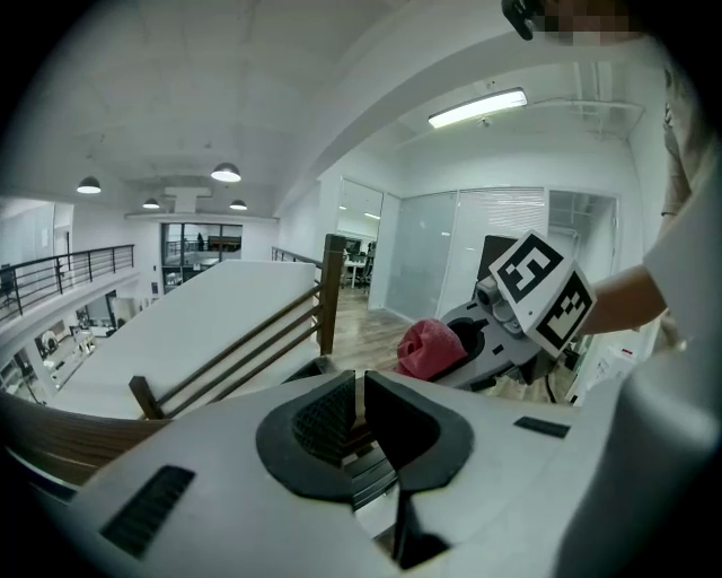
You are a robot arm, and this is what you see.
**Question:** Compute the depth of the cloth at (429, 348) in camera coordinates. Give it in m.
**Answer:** 0.17 m.

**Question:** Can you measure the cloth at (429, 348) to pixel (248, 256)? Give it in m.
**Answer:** 8.08 m.

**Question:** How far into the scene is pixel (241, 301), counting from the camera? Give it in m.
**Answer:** 1.35 m.

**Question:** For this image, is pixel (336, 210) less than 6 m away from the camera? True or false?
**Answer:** True.

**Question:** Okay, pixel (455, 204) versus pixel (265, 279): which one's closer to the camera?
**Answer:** Pixel (265, 279).

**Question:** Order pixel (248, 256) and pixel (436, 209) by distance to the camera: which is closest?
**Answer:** Pixel (436, 209).

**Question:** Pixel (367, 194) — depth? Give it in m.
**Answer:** 3.06 m.

